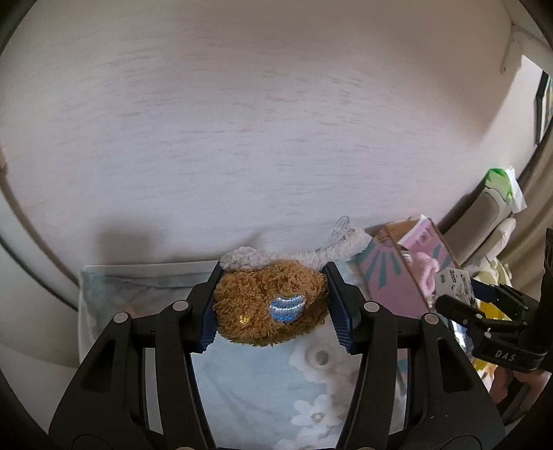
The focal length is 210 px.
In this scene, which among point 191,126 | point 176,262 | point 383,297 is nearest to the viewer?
point 191,126

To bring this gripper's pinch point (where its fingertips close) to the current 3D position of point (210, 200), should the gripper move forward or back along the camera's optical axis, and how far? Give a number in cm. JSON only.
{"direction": "forward", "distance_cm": 5.9}

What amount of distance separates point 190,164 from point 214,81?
68 millimetres

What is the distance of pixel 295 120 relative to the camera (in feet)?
0.496

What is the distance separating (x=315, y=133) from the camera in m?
0.165

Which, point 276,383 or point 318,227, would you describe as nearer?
point 276,383

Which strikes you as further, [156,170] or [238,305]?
[156,170]

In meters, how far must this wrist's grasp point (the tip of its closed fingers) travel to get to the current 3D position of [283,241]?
0.150

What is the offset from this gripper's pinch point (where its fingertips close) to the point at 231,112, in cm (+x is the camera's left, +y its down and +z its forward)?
(3.2, -10.6, 0.2)

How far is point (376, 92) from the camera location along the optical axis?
14.5 cm

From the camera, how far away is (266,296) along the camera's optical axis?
9.4 centimetres

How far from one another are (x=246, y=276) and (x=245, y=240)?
15.5cm

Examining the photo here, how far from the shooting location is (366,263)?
34.8 centimetres

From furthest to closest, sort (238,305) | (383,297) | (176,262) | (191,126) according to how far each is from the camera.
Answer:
(383,297) → (176,262) → (191,126) → (238,305)

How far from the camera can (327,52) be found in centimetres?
11.2

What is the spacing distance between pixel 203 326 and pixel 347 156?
18.7cm

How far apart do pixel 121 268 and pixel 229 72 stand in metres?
0.258

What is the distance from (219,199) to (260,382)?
0.211m

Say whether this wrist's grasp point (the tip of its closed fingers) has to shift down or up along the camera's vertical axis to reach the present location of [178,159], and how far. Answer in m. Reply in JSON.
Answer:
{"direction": "up", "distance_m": 0.078}

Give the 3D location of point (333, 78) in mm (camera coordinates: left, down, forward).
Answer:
(-40, -101, 129)

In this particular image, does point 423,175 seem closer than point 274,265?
No

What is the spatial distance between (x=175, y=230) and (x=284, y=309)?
0.160 meters

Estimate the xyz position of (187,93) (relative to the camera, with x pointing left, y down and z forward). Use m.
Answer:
(0.059, -0.079, 0.112)

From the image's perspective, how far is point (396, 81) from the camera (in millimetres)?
138

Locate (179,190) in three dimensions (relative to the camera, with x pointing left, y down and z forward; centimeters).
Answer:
(8.6, -2.2, 16.9)

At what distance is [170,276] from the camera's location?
0.842ft

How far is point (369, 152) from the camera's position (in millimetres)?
198
